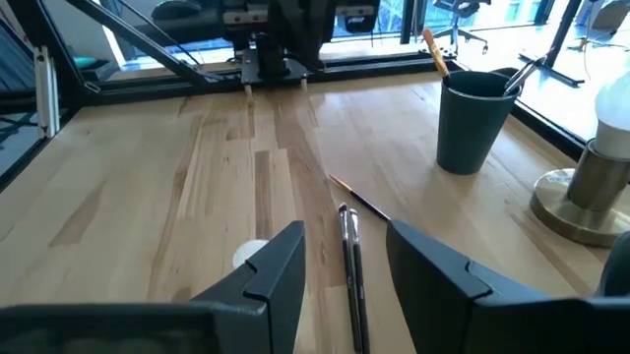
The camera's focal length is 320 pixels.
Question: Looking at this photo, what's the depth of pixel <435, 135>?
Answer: Looks like 0.468 m.

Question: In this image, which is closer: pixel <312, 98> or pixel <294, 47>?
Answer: The closer one is pixel <294, 47>.

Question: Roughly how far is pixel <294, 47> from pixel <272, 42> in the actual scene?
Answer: They're about 0.267 m apart.

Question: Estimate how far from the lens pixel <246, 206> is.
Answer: Roughly 0.362 m from the viewpoint.

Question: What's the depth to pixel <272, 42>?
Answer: It's roughly 0.579 m from the lens.

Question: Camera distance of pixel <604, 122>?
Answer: Looks like 0.266 m.

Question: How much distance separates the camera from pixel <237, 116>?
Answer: About 0.536 m.

